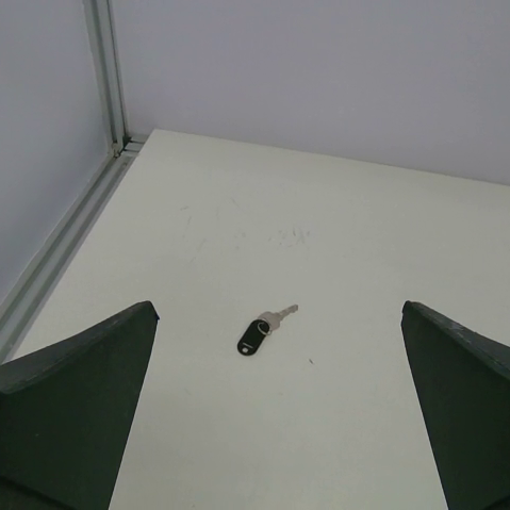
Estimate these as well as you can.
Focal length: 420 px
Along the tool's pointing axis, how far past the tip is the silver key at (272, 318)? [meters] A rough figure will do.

0.16 meters

